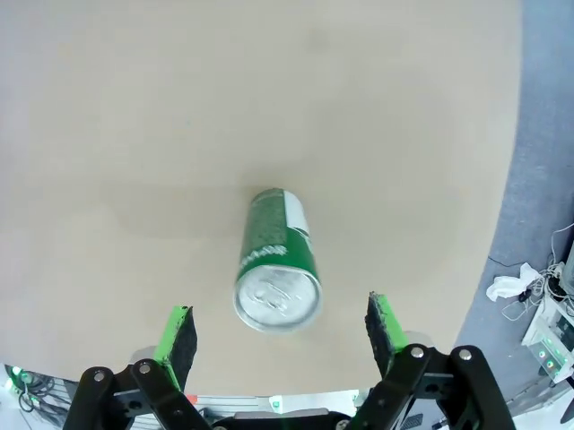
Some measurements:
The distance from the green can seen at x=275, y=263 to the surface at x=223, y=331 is 22.5 cm.
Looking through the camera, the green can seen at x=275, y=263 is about 17.3 cm away.
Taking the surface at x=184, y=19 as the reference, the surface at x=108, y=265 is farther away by 9.2 cm.
